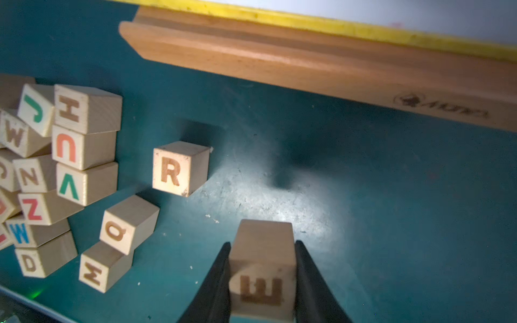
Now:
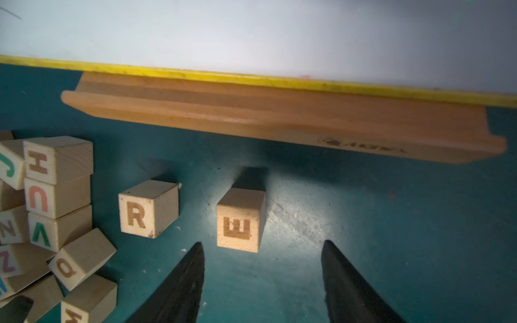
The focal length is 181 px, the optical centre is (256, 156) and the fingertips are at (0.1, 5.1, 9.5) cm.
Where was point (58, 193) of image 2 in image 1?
[87, 144]
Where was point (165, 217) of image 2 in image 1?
[197, 178]
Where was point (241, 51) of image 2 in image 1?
out of view
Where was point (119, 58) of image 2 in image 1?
out of view
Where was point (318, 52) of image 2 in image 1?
out of view
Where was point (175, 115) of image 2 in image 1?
[247, 55]
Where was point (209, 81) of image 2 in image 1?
[282, 25]
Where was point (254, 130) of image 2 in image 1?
[325, 82]
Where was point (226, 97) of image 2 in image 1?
[301, 43]
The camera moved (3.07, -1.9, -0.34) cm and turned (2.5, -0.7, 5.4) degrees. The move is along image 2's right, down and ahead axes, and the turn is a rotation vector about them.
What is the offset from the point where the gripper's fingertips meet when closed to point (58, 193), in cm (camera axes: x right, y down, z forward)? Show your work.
Match in image 1: (87, 144)
Lens distortion: small
With the camera's turn undone = (87, 144) rotated by (-2.5, 0.7, -5.4) degrees = (91, 168)
Parallax in x = 91 - 58 = 33 px
Pixels from centre = 91 - 256 = -165 px
Depth = (focal length × move right - pixels from centre × move ahead) / parallax = (181 × 3.07 - (-165) × (-0.34)) / 33 = (555.67 - 56.1) / 33 = 499.57 / 33 = 15.1 cm
Right of the camera = (x - centre x) × depth / focal length = (58 - 256) × 15.1 / 181 = -16.5 cm
Down from the camera = (y - centre y) × depth / focal length = (193 - 156) × 15.1 / 181 = 3.1 cm
Offset = (right, down, depth) - fingertips = (-16.5, 3.1, 15.1) - (0.1, 5.1, 9.5) = (-16.6, -2.0, 5.6) cm
Between the fingers? no
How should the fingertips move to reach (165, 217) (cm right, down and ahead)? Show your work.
Match in image 1: (197, 178)
Lens distortion: small
With the camera's turn undone = (197, 178) rotated by (-2.5, 0.7, -5.4) degrees = (202, 191)
Parallax in x = 202 - 165 = 37 px
Pixels from centre = 202 - 256 = -54 px
Depth = (focal length × move right - pixels from centre × move ahead) / parallax = (181 × 3.07 - (-54) × (-0.34)) / 37 = (555.67 - 18.36) / 37 = 537.31 / 37 = 14.5 cm
Right of the camera ≈ -7.4 cm
Down from the camera ≈ 4.6 cm
Offset = (right, down, depth) - fingertips = (-7.4, 4.6, 14.5) - (0.1, 5.1, 9.5) = (-7.5, -0.5, 5.0) cm
Between the fingers? no
